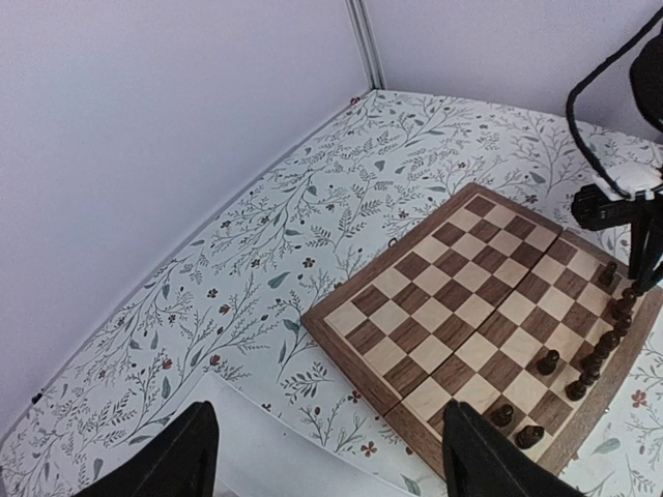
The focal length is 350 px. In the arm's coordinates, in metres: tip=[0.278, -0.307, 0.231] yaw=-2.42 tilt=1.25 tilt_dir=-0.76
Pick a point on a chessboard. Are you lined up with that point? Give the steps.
Chessboard: at (454, 313)
Where the gripper would land if it went straight down: (398, 488)
Error right in the picture ≈ 0.072 m
Error up in the picture ≈ 0.153 m
Picture right, in the arm's axes = (cos(yaw), sin(yaw)) = (cos(-2.42), sin(-2.42)) = (-0.751, -0.661)
Picture up, in the arm's axes = (-sin(yaw), cos(yaw)) = (0.661, -0.751)
Move = error right * picture right + error up * picture up = 0.072 * (-0.751, -0.661) + 0.153 * (0.661, -0.751) = (0.047, -0.162) m
New position = tip + move = (0.278, -0.307) + (0.047, -0.162) = (0.325, -0.469) m
Length of the move = sqrt(0.047^2 + (-0.162)^2) = 0.169 m
Lined up (within 0.02 m)? 0.169 >= 0.02, so no
